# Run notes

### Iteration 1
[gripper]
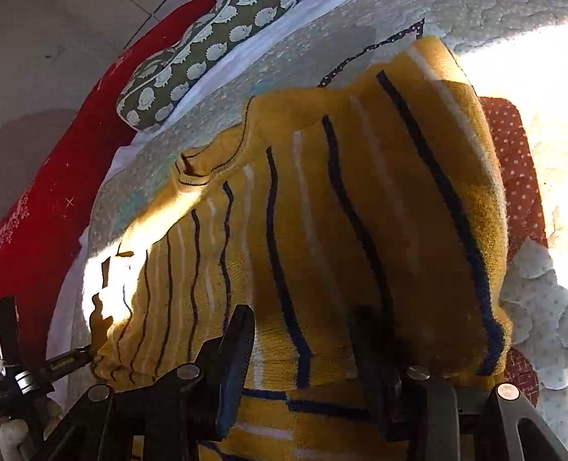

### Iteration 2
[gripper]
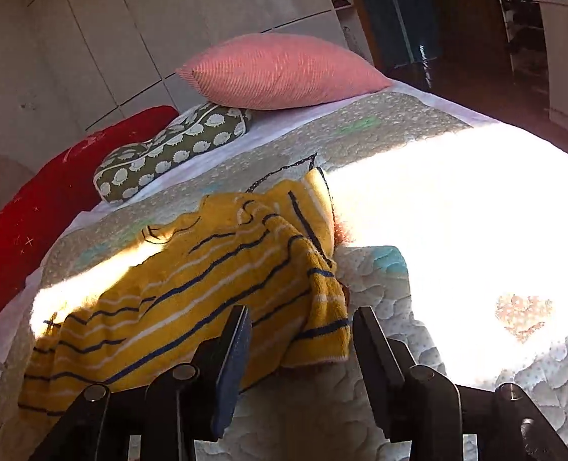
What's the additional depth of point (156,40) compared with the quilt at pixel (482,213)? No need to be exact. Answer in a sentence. Point (156,40) is farther by 148 cm.
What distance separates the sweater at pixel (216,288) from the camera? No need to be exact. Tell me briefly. About 25 cm.
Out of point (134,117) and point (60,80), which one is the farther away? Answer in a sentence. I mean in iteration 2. Point (60,80) is the farther one.
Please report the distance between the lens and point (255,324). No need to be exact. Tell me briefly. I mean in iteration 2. Somewhere near 20 cm.
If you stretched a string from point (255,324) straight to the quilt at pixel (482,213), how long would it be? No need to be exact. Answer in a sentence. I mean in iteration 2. That's roughly 21 cm.
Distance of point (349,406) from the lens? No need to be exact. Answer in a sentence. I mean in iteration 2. It's about 17 cm away.
